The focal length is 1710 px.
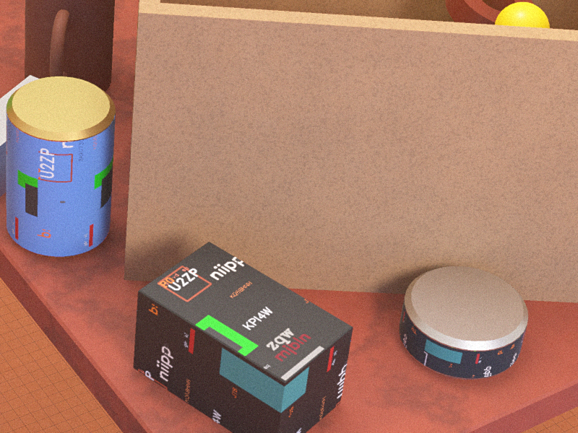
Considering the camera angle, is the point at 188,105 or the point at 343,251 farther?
the point at 343,251

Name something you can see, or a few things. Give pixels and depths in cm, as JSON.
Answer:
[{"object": "box", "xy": [240, 345], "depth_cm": 105.3}, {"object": "can", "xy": [59, 166], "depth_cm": 115.0}]

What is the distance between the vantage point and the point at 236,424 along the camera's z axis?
3.552 feet

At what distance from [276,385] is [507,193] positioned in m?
0.231

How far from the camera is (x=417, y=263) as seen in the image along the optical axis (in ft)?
3.925

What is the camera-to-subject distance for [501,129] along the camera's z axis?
3.695 ft

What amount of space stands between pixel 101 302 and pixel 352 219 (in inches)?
7.15

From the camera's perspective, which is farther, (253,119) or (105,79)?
(105,79)

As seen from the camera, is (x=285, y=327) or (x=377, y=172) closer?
(x=285, y=327)

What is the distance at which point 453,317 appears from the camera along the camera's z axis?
1146mm

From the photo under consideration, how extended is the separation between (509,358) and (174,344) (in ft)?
0.758

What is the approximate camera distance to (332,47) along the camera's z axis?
3.545 ft

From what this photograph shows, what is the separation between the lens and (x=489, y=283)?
1178mm

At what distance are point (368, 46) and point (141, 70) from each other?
0.477ft

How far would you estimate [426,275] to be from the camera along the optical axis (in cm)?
117.8

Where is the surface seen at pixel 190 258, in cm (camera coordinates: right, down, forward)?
(-6.4, 2.8, 111.3)

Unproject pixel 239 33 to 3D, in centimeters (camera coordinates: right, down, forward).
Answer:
(-3.1, -11.5, 107.1)

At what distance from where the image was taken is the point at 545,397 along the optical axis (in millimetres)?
1148
